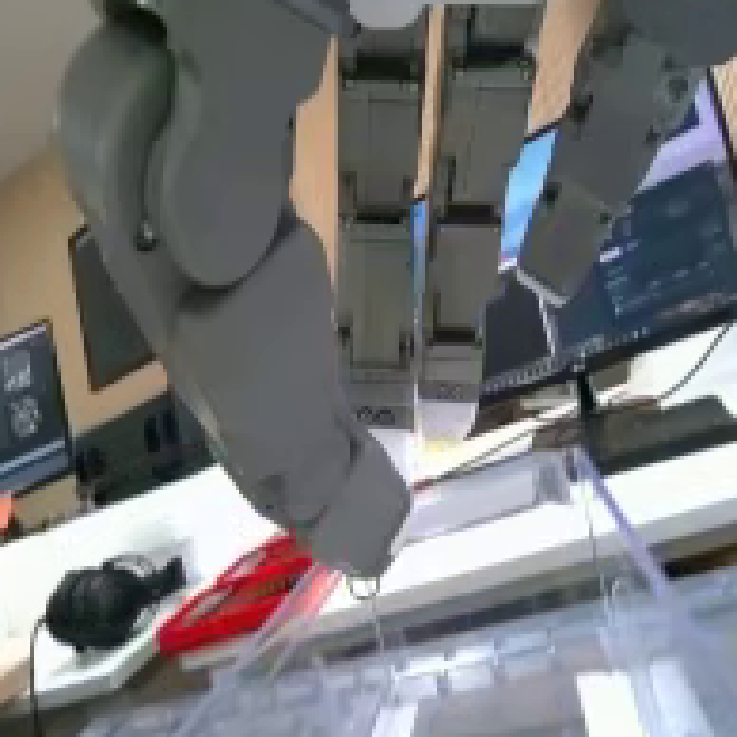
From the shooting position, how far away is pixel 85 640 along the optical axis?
2.297 ft

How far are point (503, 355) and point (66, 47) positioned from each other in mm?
2968

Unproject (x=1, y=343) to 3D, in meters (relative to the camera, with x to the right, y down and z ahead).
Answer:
(-0.979, -0.050, 1.354)

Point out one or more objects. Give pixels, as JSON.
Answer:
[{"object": "clear container", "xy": [465, 674]}, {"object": "paper clip", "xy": [366, 586]}]

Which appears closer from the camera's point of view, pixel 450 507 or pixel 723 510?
pixel 450 507

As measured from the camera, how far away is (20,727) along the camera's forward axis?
2.148 ft

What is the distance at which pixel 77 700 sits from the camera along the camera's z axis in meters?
0.648

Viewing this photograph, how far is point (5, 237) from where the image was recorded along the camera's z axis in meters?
3.540

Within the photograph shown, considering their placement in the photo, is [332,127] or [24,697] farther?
[332,127]

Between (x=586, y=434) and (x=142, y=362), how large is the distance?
3.146 feet

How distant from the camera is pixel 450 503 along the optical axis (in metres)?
0.229

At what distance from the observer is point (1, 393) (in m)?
1.340

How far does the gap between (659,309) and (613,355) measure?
81 millimetres

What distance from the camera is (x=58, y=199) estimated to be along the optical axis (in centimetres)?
340.7

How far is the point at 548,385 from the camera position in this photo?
0.854 m

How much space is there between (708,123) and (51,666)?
113.9 centimetres

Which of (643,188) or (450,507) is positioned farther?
(643,188)

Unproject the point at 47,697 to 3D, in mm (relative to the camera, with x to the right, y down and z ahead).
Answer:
(-416, 321, 652)
